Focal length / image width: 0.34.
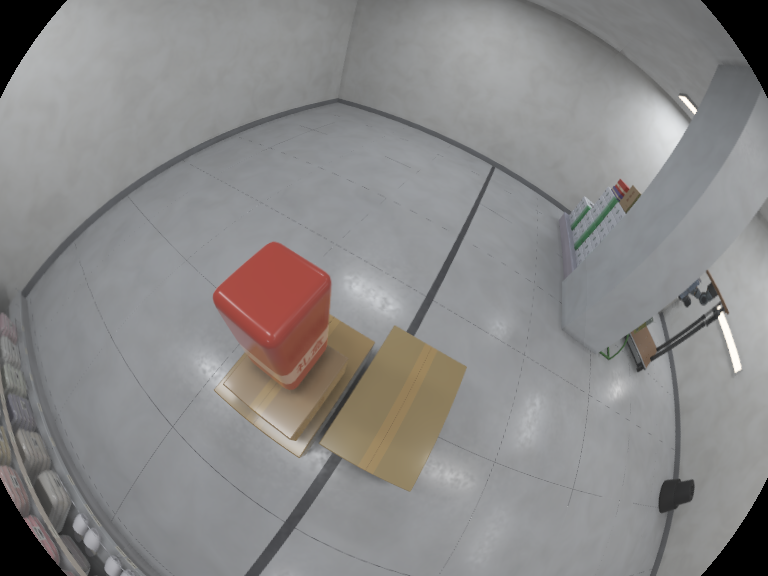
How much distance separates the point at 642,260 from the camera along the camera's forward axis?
112.0cm

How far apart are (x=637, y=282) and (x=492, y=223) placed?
1592mm

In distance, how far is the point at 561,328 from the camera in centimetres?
187.2

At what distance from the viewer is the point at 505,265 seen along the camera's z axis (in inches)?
84.73

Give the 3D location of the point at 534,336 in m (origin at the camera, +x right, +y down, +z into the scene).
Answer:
(1.175, 0.379, 1.758)

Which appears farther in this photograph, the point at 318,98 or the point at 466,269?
the point at 318,98

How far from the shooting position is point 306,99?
130.83 inches

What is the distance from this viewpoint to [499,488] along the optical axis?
1065 mm

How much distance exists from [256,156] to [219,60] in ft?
4.529

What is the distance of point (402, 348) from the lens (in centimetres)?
111.6

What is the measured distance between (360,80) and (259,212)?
3510mm

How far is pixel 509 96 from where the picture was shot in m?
2.695

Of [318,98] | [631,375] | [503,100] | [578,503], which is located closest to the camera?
[578,503]

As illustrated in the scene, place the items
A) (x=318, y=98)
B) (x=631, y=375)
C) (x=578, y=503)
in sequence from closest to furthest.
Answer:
1. (x=578, y=503)
2. (x=631, y=375)
3. (x=318, y=98)

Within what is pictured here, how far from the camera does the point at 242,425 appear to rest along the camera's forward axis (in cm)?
102.6

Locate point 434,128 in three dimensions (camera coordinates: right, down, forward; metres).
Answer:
(0.831, -2.625, 3.637)

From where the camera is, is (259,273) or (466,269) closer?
(259,273)

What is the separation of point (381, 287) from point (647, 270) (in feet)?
6.356

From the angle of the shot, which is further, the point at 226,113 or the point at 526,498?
the point at 226,113

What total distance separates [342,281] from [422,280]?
1.855 ft

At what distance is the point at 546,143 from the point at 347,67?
3.588 metres

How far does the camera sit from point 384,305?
1.629 m

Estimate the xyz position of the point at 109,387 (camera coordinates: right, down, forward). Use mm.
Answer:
(-1654, 599, 828)
